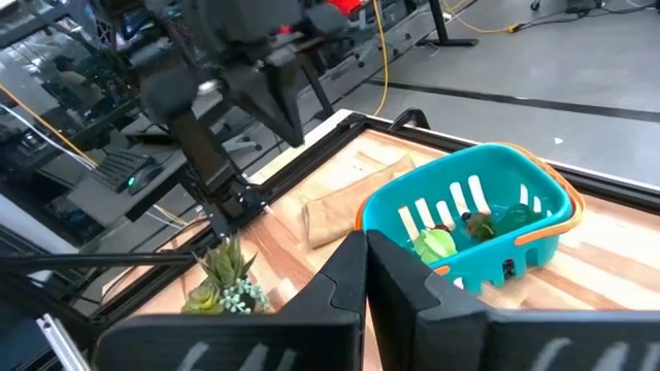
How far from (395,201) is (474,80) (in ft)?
8.217

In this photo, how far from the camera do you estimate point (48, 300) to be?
1.955ft

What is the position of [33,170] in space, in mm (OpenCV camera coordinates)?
(-2836, -149, 3093)

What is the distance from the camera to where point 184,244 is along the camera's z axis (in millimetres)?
750

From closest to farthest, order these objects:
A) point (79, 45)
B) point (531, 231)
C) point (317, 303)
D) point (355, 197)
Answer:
point (317, 303)
point (531, 231)
point (355, 197)
point (79, 45)

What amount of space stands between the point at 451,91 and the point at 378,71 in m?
1.154

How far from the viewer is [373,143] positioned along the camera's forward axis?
75.8cm

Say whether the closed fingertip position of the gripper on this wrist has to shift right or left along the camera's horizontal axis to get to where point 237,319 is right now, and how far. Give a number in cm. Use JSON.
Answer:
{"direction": "left", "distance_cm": 2.1}

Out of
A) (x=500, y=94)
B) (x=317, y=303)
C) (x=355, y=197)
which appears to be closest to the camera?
(x=317, y=303)

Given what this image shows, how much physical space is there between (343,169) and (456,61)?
270.3 centimetres

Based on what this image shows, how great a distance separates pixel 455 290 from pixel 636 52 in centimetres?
282.8

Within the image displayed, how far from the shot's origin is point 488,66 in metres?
2.679

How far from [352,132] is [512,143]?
4.821ft

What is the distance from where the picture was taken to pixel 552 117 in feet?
6.337

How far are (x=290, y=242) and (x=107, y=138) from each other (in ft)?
11.570

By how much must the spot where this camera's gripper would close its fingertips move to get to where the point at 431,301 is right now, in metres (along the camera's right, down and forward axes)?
(0.007, 0.003, -0.047)

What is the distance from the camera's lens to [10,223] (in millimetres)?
2797

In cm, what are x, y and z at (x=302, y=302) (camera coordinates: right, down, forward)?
(-0.6, 2.1, 6.1)

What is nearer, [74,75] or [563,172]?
[563,172]

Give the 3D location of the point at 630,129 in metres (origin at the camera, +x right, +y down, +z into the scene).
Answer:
(1.450, -0.283, 1.642)

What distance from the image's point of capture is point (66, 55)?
3014mm

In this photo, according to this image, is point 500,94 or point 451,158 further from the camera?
point 500,94

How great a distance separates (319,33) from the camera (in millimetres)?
304

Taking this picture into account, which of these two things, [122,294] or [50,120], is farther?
[50,120]

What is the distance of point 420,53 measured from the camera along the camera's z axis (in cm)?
347.2

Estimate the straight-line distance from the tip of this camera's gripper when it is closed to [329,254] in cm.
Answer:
46.0

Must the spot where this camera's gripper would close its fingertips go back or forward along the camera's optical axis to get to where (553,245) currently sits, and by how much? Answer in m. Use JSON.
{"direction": "forward", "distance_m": 0.249}
